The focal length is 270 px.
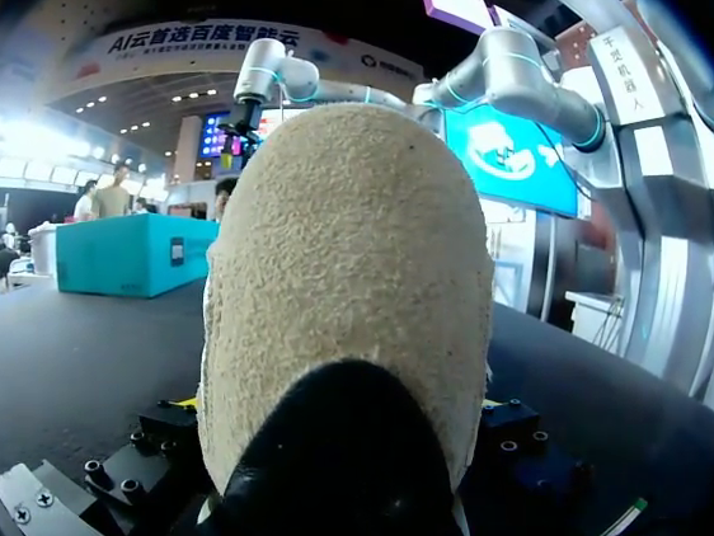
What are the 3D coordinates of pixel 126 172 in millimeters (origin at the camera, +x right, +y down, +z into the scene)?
(-6019, -2734, 4834)

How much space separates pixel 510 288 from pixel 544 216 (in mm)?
1084

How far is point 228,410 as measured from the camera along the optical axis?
0.04m

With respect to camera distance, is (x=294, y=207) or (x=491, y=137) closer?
(x=294, y=207)

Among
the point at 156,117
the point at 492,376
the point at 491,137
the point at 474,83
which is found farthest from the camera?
the point at 156,117

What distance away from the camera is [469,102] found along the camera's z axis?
52.6cm

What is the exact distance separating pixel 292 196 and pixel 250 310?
0.02 metres

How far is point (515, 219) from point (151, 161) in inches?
312.05

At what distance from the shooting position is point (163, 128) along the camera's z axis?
16.472 ft

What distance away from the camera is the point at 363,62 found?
5.40 metres

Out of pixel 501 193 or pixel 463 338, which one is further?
pixel 501 193

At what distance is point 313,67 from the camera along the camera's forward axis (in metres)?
0.56

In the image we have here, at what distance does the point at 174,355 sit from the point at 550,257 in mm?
2117

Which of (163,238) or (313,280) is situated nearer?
(313,280)

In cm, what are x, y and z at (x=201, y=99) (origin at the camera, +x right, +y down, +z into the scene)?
(-381.7, -439.1, 499.1)

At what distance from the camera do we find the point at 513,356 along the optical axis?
0.760 feet

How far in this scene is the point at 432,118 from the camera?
68.1 centimetres

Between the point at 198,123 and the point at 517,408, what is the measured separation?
7.34 metres

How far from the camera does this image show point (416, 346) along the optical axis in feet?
0.14

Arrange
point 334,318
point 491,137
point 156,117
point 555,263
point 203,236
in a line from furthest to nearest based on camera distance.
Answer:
point 156,117, point 555,263, point 491,137, point 203,236, point 334,318

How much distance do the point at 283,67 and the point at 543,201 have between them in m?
1.66

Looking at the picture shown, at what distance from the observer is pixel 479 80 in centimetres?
41.6

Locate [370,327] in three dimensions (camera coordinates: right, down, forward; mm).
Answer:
(2, 9, 42)
